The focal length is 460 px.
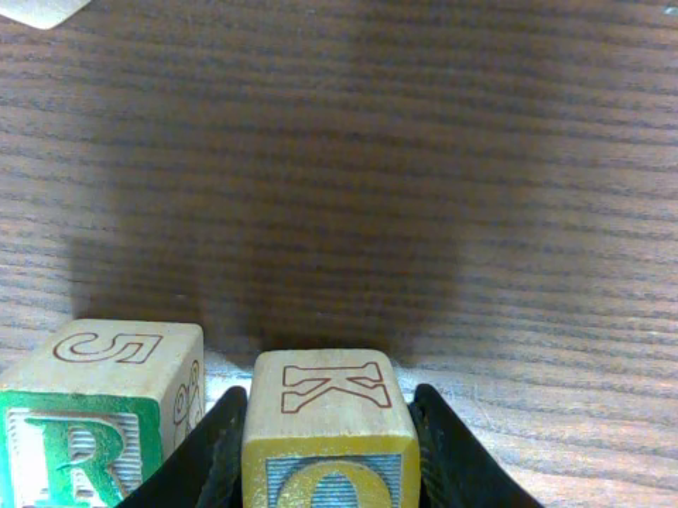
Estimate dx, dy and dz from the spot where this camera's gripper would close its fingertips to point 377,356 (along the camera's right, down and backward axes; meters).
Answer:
(0.013, -0.012, -0.002)

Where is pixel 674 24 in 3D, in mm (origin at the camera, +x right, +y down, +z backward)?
(66, -45, -92)

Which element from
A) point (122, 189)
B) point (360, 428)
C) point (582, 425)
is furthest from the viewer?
point (582, 425)

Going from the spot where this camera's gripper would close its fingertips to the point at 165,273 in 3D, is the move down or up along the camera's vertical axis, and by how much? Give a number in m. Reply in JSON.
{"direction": "up", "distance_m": 0.030}

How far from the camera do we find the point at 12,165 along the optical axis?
0.302 ft

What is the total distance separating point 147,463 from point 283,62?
0.256ft

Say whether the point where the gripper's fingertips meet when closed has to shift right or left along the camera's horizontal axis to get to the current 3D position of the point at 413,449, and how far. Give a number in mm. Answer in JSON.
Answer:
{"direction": "right", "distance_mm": 17}

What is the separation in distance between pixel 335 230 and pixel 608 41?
2.59 inches

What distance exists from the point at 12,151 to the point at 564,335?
12.7 cm

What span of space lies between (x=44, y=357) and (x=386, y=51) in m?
0.09

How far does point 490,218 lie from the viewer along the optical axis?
0.10m

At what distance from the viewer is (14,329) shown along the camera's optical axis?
0.10 m

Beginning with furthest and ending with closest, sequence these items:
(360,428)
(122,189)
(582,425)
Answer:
(582,425) → (122,189) → (360,428)

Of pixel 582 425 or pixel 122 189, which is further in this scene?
pixel 582 425

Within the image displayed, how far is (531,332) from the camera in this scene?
0.352 ft

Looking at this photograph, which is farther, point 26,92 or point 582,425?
point 582,425

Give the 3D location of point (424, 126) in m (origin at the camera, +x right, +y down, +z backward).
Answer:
(0.017, -0.026, -0.094)

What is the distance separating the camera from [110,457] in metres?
0.08

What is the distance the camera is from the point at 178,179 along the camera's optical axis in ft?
0.31

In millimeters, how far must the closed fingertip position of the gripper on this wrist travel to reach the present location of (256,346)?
21

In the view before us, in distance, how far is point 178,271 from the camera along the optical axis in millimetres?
100

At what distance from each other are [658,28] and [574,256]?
0.156 feet

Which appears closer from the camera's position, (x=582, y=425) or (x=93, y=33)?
(x=93, y=33)

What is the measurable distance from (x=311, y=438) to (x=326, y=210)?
4.6 centimetres

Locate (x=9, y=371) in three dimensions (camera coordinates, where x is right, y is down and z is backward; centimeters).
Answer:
(-5.8, 2.1, -7.8)

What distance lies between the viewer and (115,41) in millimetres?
87

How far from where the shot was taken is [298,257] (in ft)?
0.33
